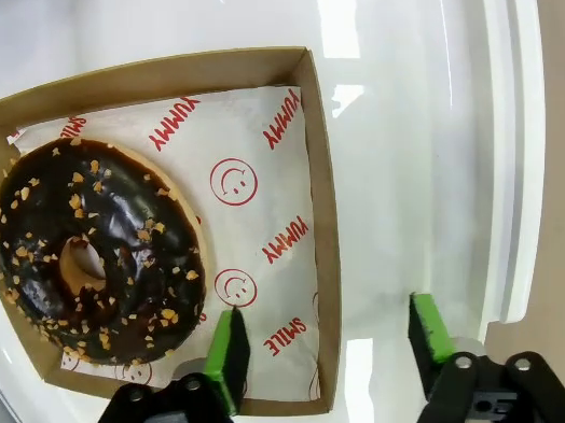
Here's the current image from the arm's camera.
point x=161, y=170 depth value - 13 cm
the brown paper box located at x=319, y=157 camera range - 12 cm
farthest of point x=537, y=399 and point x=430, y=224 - Point x=430, y=224
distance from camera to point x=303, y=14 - 12 cm
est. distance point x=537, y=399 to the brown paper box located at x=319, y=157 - 9 cm
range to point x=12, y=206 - 12 cm
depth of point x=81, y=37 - 12 cm
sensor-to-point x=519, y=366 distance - 9 cm
